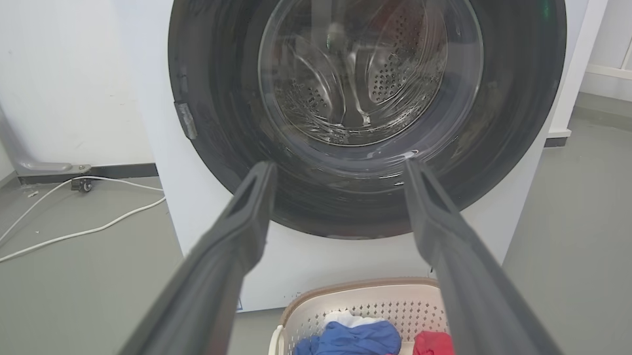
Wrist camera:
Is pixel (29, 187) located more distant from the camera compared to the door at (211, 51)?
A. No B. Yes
B.

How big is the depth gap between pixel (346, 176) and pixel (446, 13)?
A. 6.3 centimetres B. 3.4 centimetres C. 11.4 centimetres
C.

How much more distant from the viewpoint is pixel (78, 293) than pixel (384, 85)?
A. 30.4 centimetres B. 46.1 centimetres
A.

